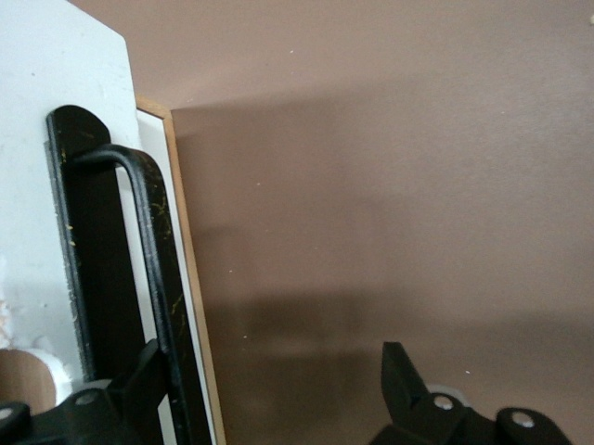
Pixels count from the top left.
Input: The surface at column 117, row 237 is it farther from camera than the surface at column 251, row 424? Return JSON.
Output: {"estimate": false}
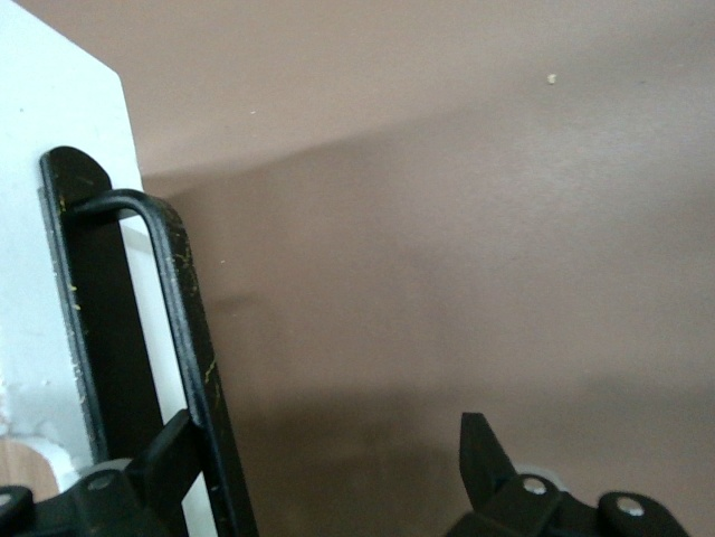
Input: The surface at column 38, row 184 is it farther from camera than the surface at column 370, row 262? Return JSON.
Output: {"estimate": false}
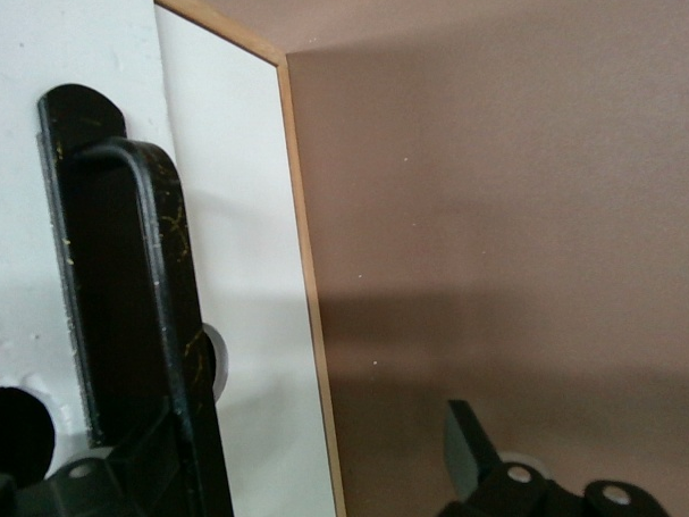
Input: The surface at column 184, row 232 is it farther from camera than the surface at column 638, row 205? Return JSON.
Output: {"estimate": false}
